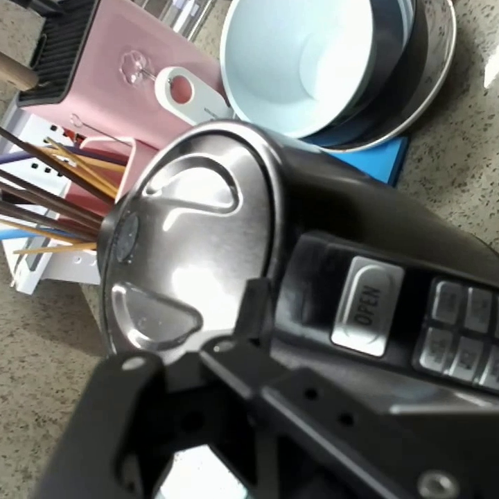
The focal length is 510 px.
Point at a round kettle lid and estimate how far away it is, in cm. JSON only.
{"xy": [188, 238], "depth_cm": 19.8}
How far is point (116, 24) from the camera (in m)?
0.372
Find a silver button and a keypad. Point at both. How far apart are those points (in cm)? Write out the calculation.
Silver button: pixel (364, 319), depth ≈ 16.4 cm
Keypad: pixel (484, 348), depth ≈ 16.5 cm
Difference across the image ≈ 4.0 cm
Depth difference = 16.5 - 16.4 = 0.1 cm
Total distance = sqrt(difference across the image^2 + depth difference^2) = sqrt(4.0^2 + 0.1^2) = 4.0 cm
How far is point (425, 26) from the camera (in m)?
0.423
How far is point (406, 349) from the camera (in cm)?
16.4
